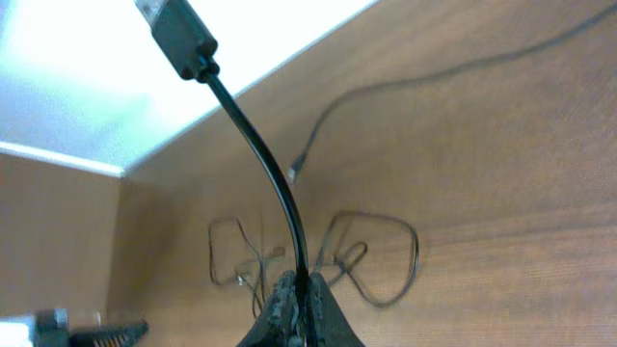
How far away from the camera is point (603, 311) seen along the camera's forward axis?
26.1cm

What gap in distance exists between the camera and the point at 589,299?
26.7cm

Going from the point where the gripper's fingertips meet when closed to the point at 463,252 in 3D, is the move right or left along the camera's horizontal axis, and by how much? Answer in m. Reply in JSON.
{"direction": "right", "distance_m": 0.170}

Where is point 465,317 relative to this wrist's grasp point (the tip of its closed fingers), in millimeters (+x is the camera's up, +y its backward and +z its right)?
(-115, -226, 165)

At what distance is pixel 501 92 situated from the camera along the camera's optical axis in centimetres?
35.2

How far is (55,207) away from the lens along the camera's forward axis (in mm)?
819

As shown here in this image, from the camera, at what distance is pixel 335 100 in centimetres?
50.6

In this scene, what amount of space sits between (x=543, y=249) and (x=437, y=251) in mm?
98

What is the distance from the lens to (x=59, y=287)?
774 millimetres

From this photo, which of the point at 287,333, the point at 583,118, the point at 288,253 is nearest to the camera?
the point at 287,333

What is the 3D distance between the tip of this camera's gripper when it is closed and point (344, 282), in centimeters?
34.4

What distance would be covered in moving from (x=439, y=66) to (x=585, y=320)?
308 mm

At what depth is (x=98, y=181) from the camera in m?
0.921

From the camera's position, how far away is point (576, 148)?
0.298m

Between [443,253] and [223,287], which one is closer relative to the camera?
[443,253]

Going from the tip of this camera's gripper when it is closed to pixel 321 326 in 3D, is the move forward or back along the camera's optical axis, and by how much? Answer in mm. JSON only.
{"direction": "back", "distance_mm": 33}

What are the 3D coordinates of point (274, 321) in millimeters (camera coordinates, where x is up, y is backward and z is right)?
(-30, -63, -6)

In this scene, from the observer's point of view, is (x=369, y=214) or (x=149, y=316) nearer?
(x=369, y=214)

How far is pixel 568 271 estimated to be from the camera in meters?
0.280

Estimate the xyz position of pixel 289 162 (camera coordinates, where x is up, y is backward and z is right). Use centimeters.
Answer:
(1.8, -53.7, -2.7)

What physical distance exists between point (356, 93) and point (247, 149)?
249mm

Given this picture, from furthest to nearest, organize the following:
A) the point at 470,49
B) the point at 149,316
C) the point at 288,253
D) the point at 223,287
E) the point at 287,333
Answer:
the point at 149,316, the point at 223,287, the point at 288,253, the point at 470,49, the point at 287,333

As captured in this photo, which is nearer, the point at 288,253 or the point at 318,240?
the point at 318,240

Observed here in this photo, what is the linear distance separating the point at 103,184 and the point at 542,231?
1.045m

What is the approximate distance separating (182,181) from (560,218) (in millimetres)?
703

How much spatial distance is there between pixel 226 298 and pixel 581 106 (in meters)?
0.560

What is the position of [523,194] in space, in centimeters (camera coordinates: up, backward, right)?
(-2.2, -31.5, 22.1)
